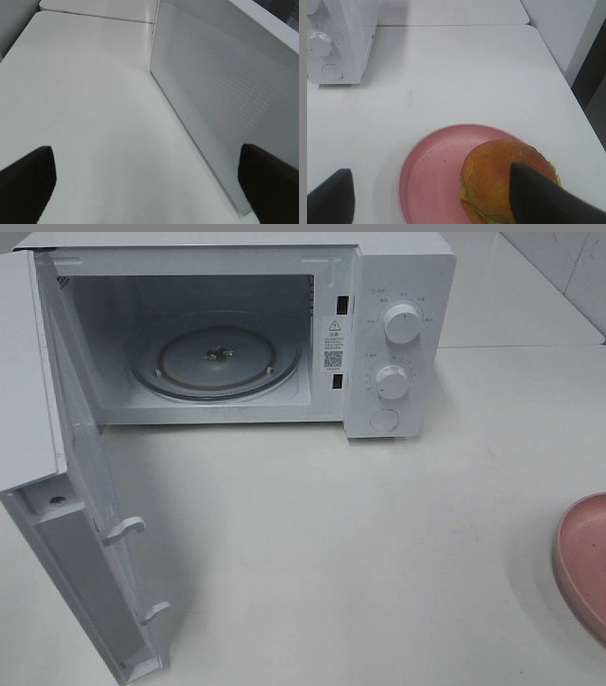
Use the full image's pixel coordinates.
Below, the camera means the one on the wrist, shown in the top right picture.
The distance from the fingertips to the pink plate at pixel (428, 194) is 27.5 cm.
